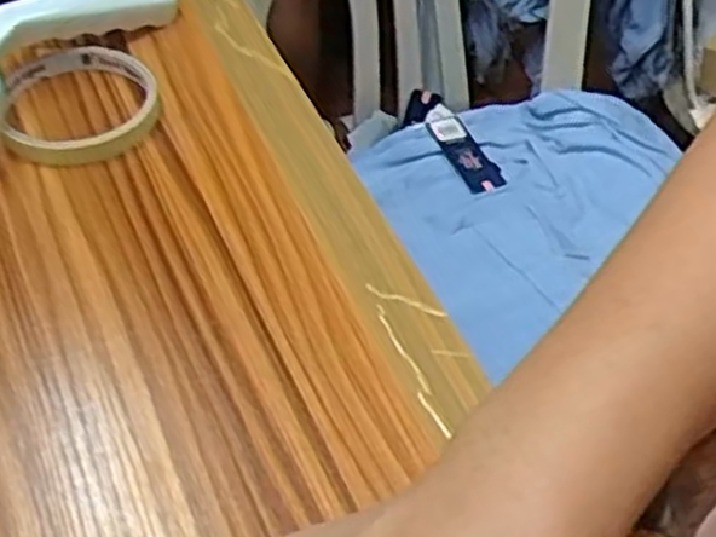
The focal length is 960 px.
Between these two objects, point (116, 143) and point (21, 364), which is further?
point (116, 143)

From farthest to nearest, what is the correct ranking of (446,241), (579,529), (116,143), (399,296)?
1. (446,241)
2. (116,143)
3. (399,296)
4. (579,529)

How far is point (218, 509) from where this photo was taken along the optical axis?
363 mm

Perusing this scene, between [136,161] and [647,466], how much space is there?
345mm

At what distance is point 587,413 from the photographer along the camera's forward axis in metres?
0.220

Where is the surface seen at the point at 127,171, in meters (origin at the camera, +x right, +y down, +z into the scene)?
(-0.118, -0.050, 0.490)

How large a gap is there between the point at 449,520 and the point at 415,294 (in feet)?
0.728

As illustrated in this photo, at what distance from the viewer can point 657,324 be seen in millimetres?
232

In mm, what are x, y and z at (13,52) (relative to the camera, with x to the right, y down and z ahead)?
(-183, -115, 513)

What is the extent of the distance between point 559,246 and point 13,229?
666 mm

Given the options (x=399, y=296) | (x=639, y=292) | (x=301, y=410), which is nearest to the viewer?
(x=639, y=292)

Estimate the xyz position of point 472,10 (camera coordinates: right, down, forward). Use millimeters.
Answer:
(209, -473, 1748)

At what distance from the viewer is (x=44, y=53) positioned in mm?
525

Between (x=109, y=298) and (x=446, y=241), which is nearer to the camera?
(x=109, y=298)

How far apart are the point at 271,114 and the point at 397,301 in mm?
150

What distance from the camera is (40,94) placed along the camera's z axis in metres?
0.527

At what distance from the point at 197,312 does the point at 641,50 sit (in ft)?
3.341

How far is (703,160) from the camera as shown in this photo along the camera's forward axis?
0.271m

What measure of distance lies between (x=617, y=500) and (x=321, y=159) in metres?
0.314

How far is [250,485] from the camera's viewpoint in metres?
0.370

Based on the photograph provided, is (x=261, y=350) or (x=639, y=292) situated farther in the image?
(x=261, y=350)

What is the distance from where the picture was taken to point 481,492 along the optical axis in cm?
21.6

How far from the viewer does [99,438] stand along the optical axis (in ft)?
1.256
